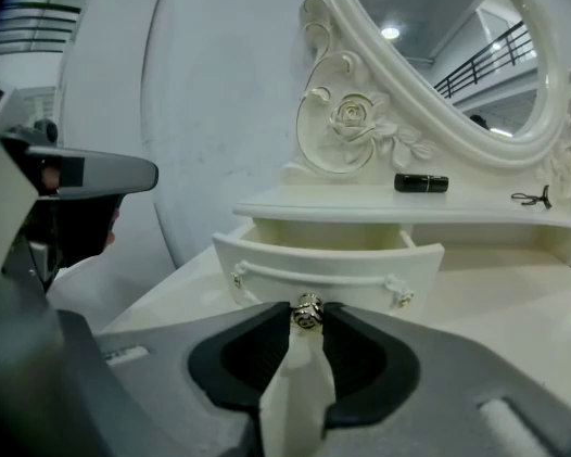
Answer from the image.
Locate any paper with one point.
paper not visible
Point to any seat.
no seat in view
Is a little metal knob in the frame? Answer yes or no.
yes
